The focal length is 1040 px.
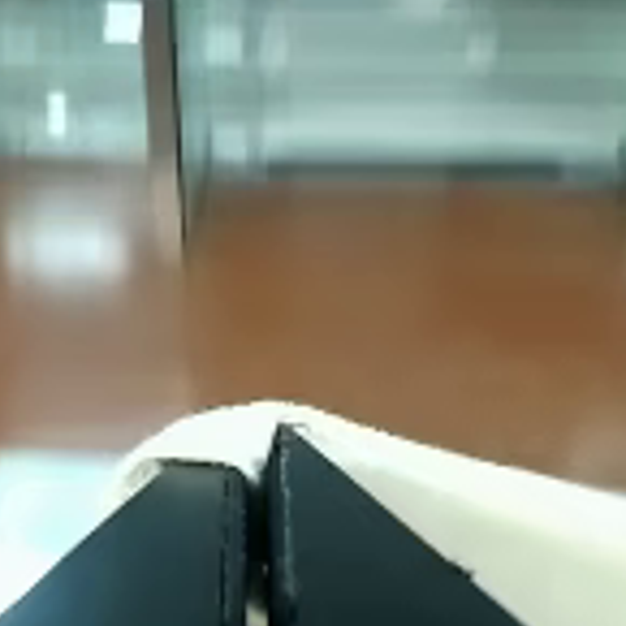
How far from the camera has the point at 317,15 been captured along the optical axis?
109.8 centimetres

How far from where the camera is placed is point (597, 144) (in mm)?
1173

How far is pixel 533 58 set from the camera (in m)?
1.126

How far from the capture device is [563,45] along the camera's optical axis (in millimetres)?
1117

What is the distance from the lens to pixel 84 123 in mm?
1181

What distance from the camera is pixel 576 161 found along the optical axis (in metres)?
1.181

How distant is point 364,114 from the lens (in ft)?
3.803

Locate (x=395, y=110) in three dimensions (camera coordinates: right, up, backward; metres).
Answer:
(0.091, 0.226, -1.157)

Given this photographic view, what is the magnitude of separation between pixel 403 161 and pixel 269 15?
0.228m

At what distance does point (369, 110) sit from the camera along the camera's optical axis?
1.157 m

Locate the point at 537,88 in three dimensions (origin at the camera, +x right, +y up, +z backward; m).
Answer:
(0.245, 0.246, -1.143)

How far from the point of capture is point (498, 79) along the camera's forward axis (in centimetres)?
113.9

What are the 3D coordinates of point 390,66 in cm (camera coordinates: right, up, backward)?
(8.4, 26.8, -113.1)
